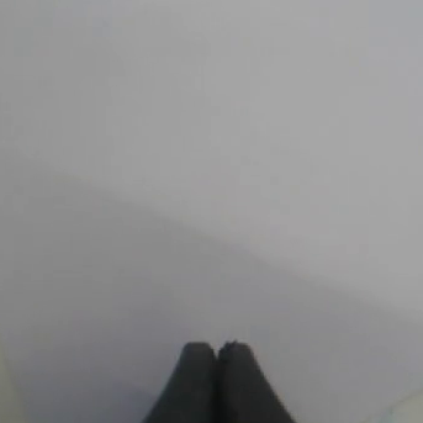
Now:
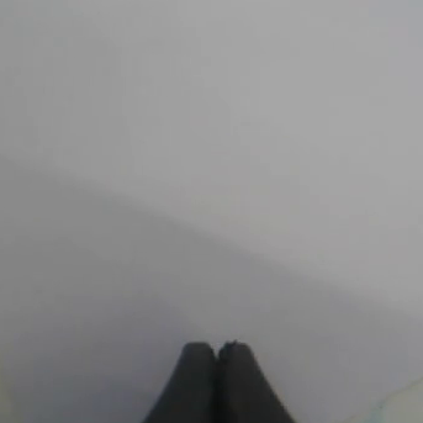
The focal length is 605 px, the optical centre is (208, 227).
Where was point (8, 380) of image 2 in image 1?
[17, 382]
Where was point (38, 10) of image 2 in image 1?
[49, 15]
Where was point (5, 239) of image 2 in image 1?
[15, 242]
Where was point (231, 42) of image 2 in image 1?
[239, 48]
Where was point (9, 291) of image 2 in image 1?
[18, 293]
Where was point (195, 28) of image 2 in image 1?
[204, 34]
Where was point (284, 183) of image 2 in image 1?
[292, 187]
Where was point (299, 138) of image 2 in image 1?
[307, 143]
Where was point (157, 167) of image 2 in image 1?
[166, 170]
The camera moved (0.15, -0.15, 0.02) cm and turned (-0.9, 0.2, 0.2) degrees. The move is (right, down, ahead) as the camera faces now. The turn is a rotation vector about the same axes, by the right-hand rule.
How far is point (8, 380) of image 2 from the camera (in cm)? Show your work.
Match in image 1: (17, 382)
Lens distortion: small
With the camera's turn undone = (17, 382) rotated by (0.9, -0.2, -0.2) degrees = (16, 373)
Parallax in x = 16 − 8 = 8 px, too small to triangulate
Depth ≈ 12.5 cm
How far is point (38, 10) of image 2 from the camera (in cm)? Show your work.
Match in image 1: (49, 15)
Lens distortion: small
With the camera's turn undone = (49, 15) rotated by (0.9, -0.2, -0.2) degrees = (45, 5)
Parallax in x = 45 − 38 = 7 px, too small to triangulate
Depth ≈ 15.2 cm
